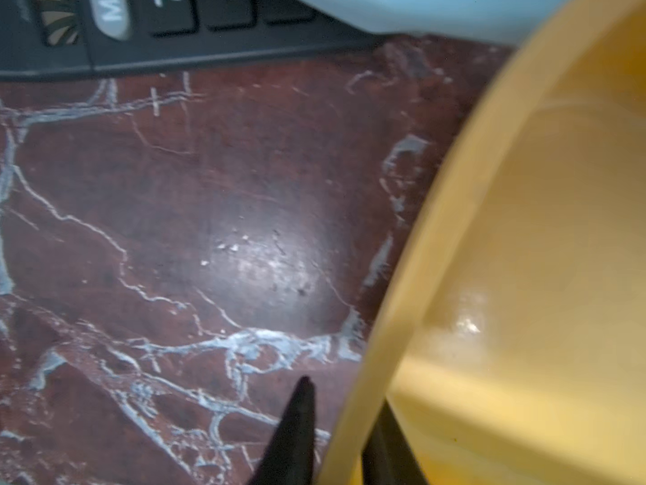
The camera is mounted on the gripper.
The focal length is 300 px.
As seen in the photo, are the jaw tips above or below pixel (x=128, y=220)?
below
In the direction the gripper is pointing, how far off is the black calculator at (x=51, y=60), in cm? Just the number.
3.7
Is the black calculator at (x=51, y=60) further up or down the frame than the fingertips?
up
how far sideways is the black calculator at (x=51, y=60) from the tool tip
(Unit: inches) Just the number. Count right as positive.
-3.3
